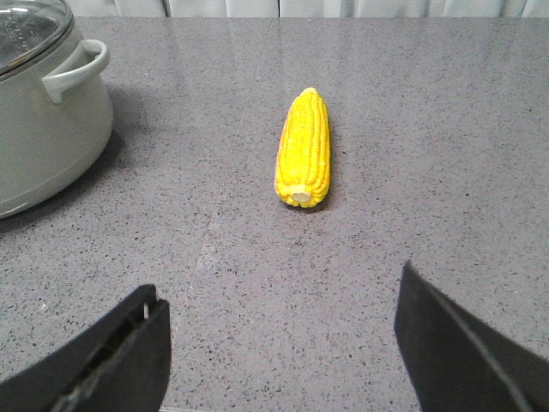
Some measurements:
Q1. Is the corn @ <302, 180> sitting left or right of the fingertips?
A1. right

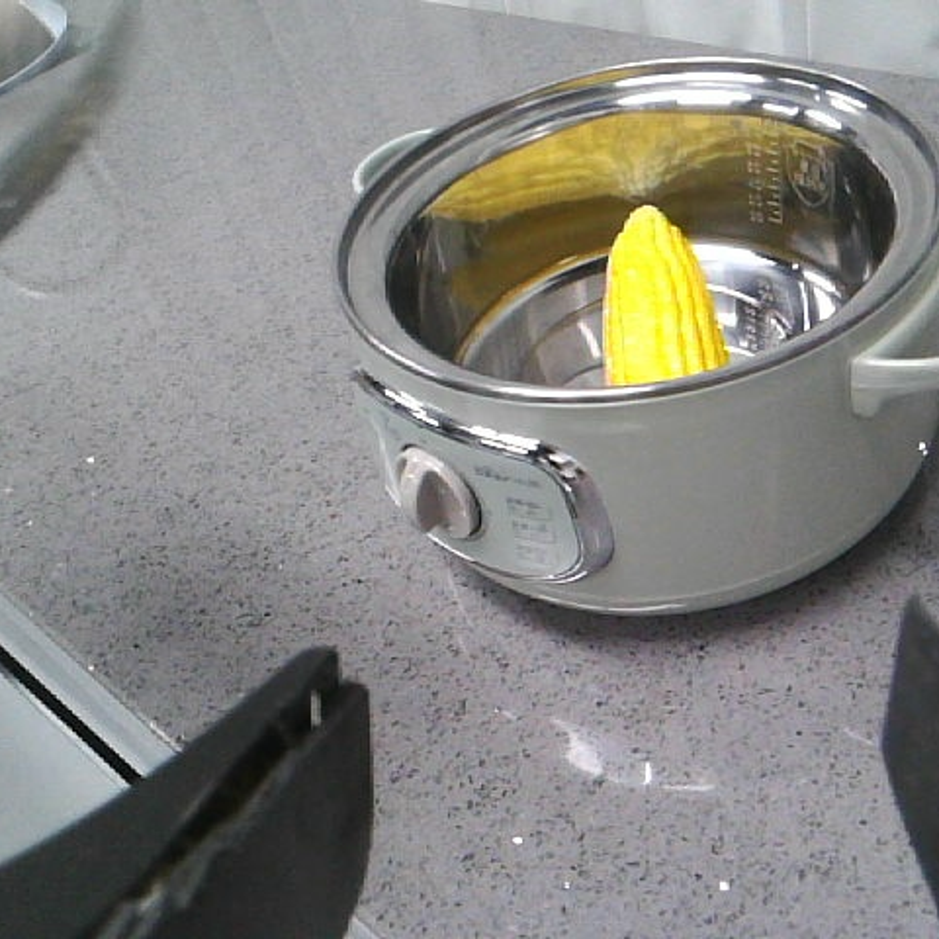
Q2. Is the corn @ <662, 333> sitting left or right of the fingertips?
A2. right

